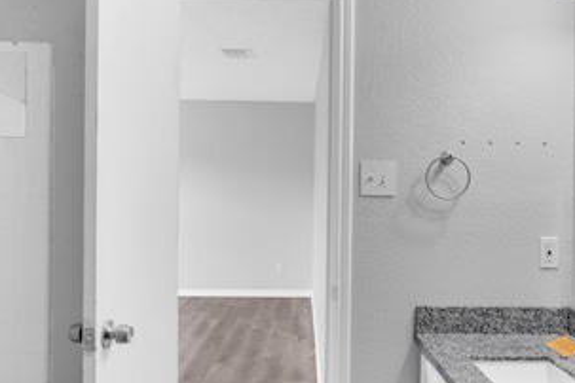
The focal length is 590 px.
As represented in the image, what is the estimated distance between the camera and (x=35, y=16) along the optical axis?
2.11 meters

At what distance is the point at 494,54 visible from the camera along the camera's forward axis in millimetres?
2057

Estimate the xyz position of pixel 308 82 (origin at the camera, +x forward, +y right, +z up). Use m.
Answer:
(5.84, 0.21, 1.07)

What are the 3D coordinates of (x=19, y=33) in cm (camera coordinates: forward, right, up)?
(212, -93, 55)

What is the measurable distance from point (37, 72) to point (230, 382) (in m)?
2.50

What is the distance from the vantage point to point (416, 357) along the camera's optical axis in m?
2.06

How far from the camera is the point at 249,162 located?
701 centimetres

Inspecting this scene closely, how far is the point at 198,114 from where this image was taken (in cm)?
702

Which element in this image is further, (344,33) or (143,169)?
(344,33)

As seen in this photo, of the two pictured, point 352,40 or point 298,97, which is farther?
point 298,97

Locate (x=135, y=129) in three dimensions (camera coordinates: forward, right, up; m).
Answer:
(1.68, -0.42, 0.17)

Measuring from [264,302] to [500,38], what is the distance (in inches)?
197

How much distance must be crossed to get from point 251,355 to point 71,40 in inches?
120

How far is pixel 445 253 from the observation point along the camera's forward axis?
2061mm

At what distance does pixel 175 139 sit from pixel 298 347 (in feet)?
10.2

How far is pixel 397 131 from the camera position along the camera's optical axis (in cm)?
206

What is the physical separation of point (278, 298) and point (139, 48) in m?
5.39

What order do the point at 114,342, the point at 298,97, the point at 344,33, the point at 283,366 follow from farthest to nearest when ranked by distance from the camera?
the point at 298,97, the point at 283,366, the point at 344,33, the point at 114,342

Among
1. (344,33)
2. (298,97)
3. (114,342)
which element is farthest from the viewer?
(298,97)

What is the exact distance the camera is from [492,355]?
5.82 ft

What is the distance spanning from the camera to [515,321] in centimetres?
205

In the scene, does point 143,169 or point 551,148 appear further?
point 551,148

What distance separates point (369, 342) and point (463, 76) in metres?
0.99
